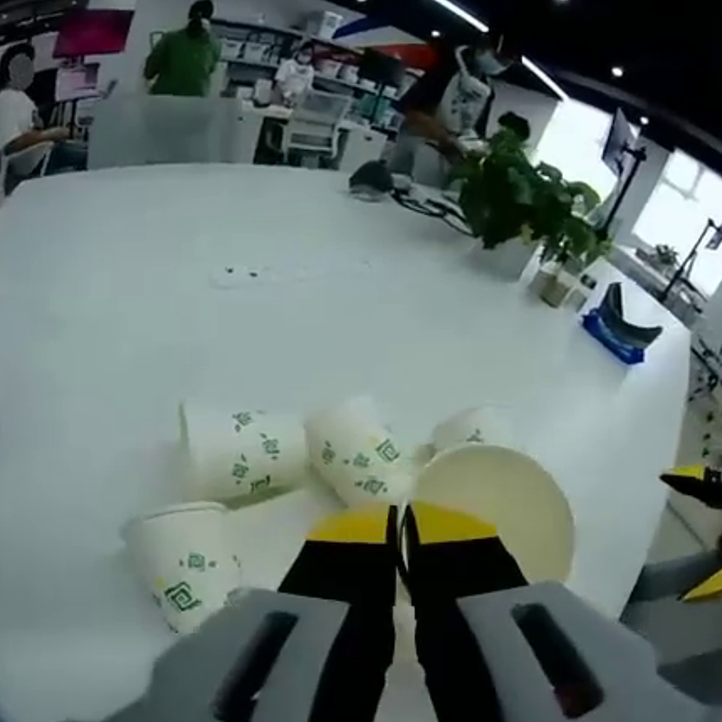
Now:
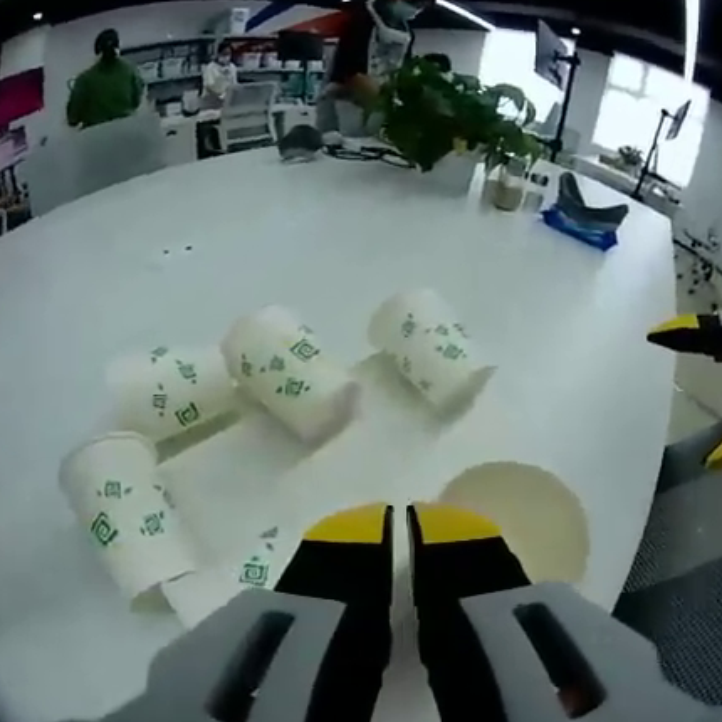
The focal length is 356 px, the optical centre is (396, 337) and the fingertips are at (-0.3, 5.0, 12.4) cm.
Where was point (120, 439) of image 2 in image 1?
[202, 510]
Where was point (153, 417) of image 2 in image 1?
[230, 484]
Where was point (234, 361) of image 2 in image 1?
[315, 443]
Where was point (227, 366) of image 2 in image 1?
[307, 445]
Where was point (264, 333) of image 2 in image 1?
[352, 426]
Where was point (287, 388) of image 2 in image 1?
[367, 485]
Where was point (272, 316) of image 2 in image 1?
[361, 410]
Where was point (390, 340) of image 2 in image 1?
[453, 447]
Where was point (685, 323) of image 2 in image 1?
[694, 472]
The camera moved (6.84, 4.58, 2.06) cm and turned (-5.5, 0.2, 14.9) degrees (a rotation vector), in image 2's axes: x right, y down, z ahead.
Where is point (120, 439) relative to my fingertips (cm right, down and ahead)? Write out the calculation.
Match in image 1: (202, 510)
Lens distortion: too large to triangulate
Depth ≈ 14.1 cm
Right of the camera ≈ -14.7 cm
Down from the camera ≈ 5.4 cm
From the fingertips = (right, down, depth) - fingertips = (-14.7, 5.4, 14.1) - (-0.3, 5.0, 12.4) = (-14.4, 0.4, 1.7) cm
Between the fingers? no
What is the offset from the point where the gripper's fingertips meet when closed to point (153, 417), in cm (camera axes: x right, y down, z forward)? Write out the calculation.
Match in image 1: (230, 484)
Lens distortion: too large to triangulate
Depth ≈ 17.6 cm
Right of the camera ≈ -14.8 cm
Down from the camera ≈ 4.9 cm
From the fingertips = (right, down, depth) - fingertips = (-14.8, 4.9, 17.6) - (-0.3, 5.0, 12.4) = (-14.5, -0.1, 5.2) cm
Between the fingers? no
